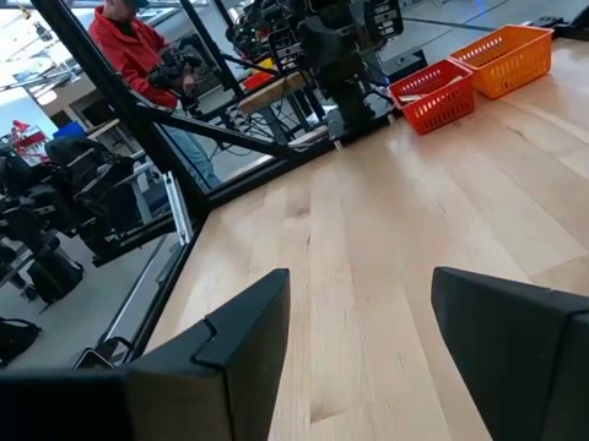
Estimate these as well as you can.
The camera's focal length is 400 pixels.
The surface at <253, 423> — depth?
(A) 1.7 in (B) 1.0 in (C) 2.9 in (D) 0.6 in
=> (C) 2.9 in
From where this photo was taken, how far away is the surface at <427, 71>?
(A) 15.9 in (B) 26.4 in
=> (B) 26.4 in
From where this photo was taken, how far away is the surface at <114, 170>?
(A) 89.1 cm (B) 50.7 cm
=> (A) 89.1 cm
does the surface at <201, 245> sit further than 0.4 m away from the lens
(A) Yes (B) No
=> (A) Yes
